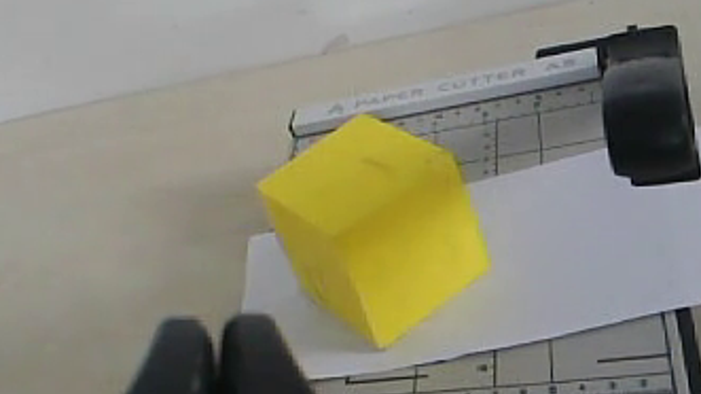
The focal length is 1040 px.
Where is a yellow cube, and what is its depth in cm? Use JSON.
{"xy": [373, 215], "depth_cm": 39.3}
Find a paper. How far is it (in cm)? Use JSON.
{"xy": [594, 251], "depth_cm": 41.4}
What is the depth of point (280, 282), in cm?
47.2
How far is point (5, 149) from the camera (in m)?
0.81
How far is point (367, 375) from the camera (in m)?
0.41
